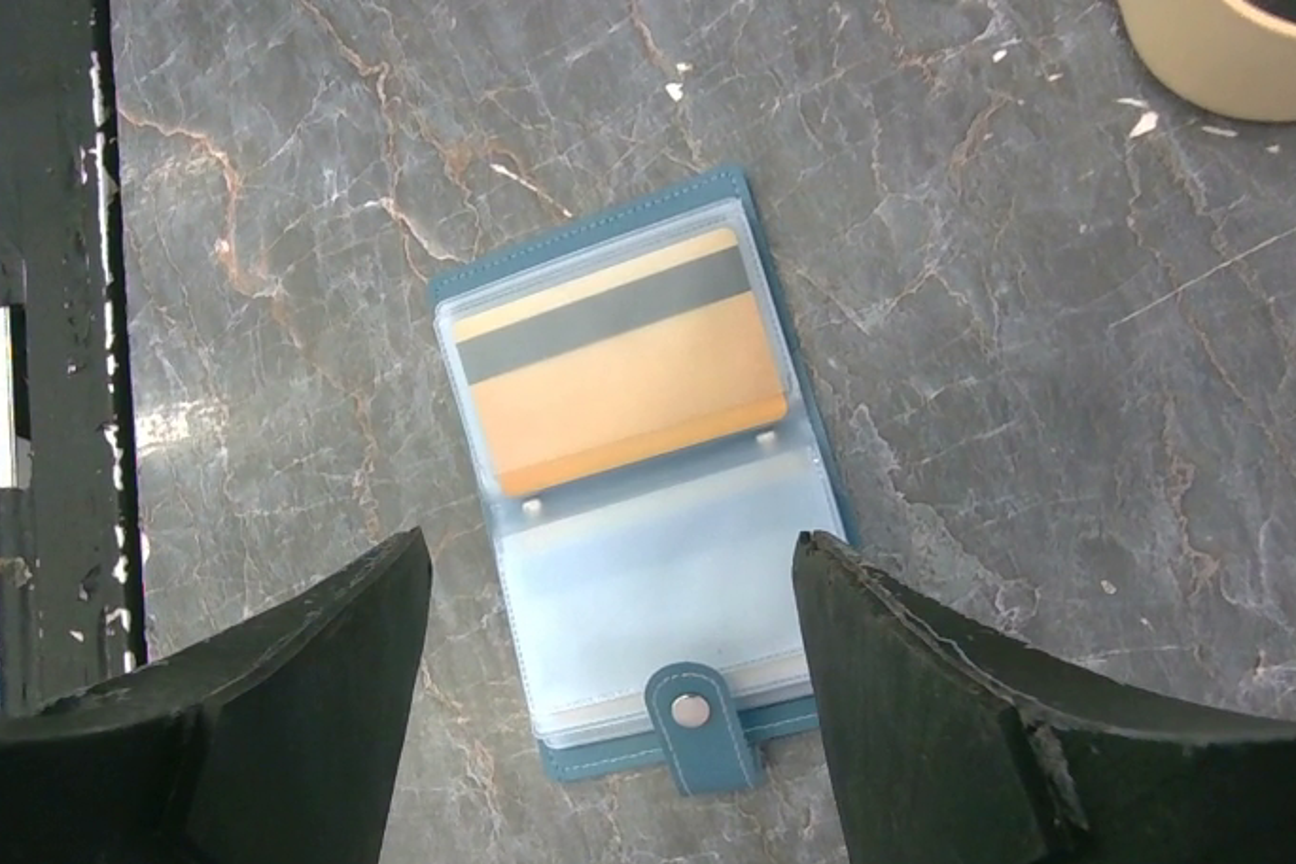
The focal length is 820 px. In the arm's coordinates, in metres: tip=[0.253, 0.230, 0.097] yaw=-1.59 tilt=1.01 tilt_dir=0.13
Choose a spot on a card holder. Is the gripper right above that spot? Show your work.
Card holder: pixel (653, 467)
Where the gripper would land: (675, 546)
Gap right in the picture: about -0.006 m
Gap up in the picture: about 0.021 m
Picture right, in the arm's axes = (cos(yaw), sin(yaw)) = (cos(-1.59), sin(-1.59)) = (-0.019, -1.000)
Picture up, in the arm's axes = (-sin(yaw), cos(yaw)) = (1.000, -0.019)
Move = gap right * picture right + gap up * picture up = -0.006 * (-0.019, -1.000) + 0.021 * (1.000, -0.019) = (0.021, 0.006) m
Target = tip + move = (0.253, 0.230) + (0.021, 0.006) = (0.274, 0.236) m
Distance to move = sqrt(0.021^2 + 0.006^2) = 0.022 m
Lined up (within 0.02 m)? 0.022 >= 0.02, so no
